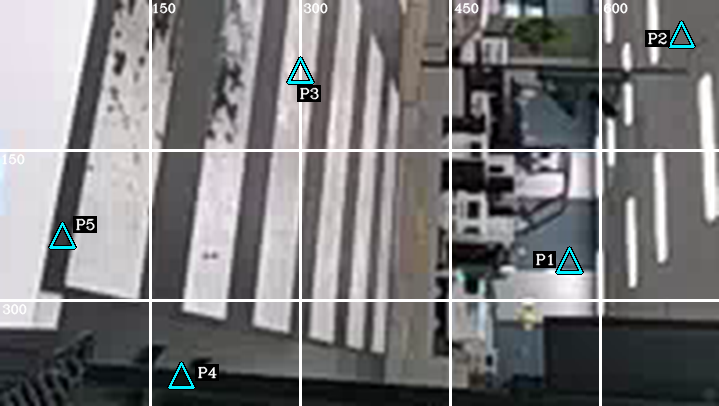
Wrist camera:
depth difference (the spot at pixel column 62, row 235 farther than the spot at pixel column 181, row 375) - 0.3 m
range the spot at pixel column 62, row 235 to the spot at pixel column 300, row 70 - 2.1 m
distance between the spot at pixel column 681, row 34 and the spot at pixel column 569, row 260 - 4.3 m
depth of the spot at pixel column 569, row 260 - 11.1 m
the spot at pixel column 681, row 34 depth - 7.7 m
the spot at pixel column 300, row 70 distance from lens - 3.9 m
